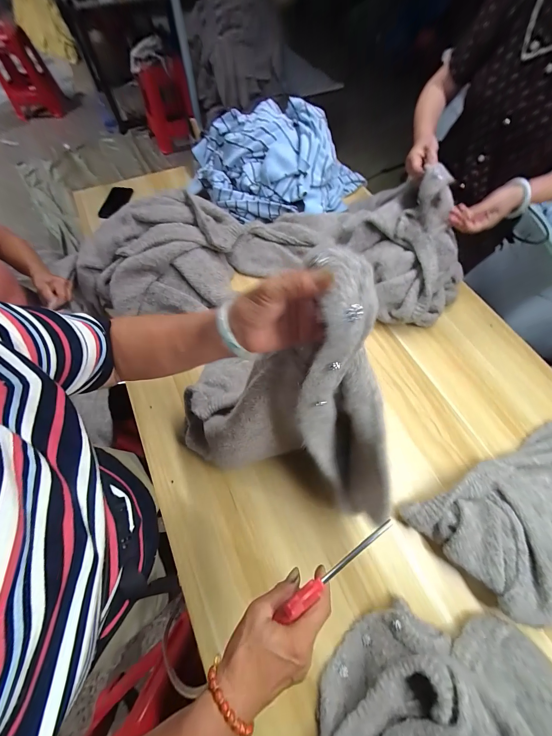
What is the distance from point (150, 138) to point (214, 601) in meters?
2.82

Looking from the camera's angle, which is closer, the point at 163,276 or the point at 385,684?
the point at 385,684

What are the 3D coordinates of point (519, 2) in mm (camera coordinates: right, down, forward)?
(501, -751, 545)

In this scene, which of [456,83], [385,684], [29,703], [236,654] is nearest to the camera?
[29,703]

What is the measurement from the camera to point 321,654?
0.43m

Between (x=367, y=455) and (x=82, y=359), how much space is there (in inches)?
15.26

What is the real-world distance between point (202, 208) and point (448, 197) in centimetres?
60.1

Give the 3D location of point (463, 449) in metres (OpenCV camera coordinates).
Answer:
(0.418, 0.181, 0.589)

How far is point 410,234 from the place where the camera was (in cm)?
65.1

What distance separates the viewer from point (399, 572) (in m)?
0.51

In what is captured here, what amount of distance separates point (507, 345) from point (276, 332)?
761 millimetres

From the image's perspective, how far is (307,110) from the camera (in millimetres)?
792

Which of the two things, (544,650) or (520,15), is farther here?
(520,15)

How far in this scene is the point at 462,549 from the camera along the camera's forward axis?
46.5 centimetres

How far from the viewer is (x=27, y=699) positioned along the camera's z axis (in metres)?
0.17

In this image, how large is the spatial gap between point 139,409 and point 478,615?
77.6 centimetres

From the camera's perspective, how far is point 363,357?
14.49 inches

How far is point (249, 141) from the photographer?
79.0 cm

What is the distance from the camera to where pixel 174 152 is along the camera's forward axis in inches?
80.98

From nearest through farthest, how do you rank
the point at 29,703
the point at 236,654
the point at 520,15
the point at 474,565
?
1. the point at 29,703
2. the point at 236,654
3. the point at 474,565
4. the point at 520,15

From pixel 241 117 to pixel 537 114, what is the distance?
753mm

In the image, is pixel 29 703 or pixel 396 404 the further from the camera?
pixel 396 404

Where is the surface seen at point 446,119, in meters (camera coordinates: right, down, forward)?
(0.477, -0.695, 0.742)
